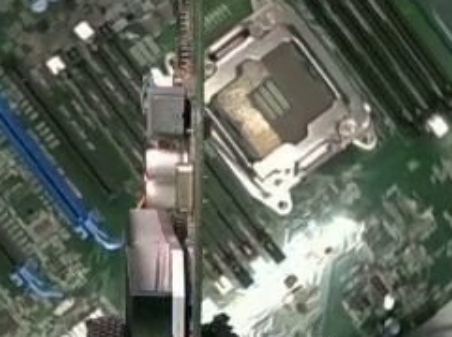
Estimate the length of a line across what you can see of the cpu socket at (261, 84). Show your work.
Physical size ≈ 8.2 cm
Edges: (224, 36), (321, 163)
Apparent size = √((321 - 224)² + (163 - 36)²) = 160 px
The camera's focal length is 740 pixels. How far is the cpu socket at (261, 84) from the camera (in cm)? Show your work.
Distance = focal length · physical size / apparent size = 740 · 8.2 / 160 = 37.9 cm
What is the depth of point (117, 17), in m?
0.38
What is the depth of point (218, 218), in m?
0.38
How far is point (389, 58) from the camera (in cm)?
38.2
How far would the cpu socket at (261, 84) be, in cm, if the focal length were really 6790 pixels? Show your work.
Distance = focal length · physical size / apparent size = 6790 · 8.2 / 160 = 348.0 cm
